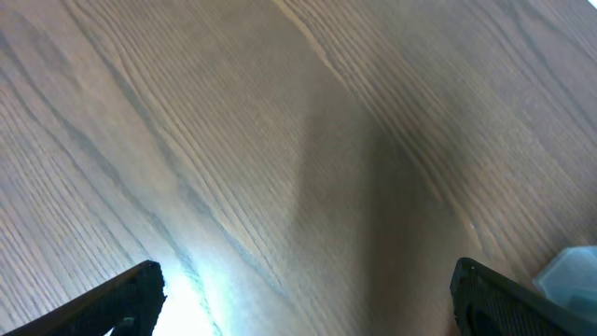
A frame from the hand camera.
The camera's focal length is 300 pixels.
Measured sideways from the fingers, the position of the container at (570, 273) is 11.1 inches to the right.
